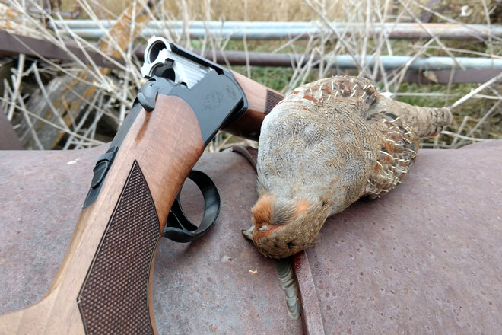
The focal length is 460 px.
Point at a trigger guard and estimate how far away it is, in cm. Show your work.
Pixel: (180, 218)
Edges: (175, 241), (212, 180)
Size in pixels = sqrt((212 - 175)^2 + (241 - 180)^2) = 71 px
Real size ≈ 6.2 cm
Distance = focal length * real size / size in pixels = 460 * 6.2 / 71 = 40.2 cm
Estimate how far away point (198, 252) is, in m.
0.39
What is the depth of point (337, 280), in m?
0.38
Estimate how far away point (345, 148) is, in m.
0.43
